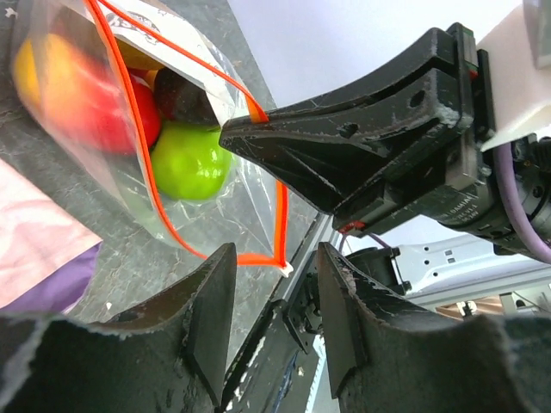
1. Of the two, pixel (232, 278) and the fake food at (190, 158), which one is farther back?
fake food at (190, 158)
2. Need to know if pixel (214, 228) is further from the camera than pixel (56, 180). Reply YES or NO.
YES
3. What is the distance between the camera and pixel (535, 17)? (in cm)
11.4
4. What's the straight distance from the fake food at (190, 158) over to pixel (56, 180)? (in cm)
9.6
